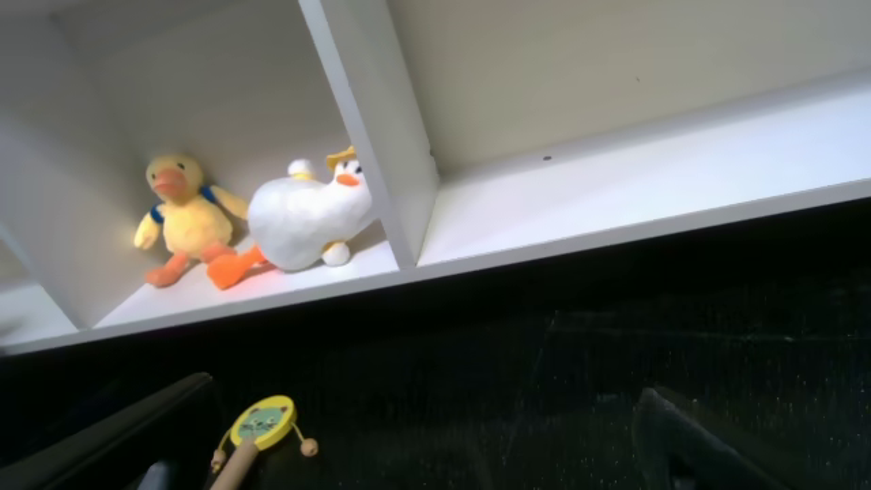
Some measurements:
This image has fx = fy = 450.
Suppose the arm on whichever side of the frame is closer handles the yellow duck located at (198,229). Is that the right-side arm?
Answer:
No
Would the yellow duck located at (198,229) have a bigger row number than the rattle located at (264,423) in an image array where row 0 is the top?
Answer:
No
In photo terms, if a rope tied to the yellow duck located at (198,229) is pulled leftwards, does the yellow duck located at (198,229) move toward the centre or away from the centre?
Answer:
Away from the centre
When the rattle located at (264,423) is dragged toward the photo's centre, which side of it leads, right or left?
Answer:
Right
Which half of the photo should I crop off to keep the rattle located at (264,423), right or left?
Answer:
Right
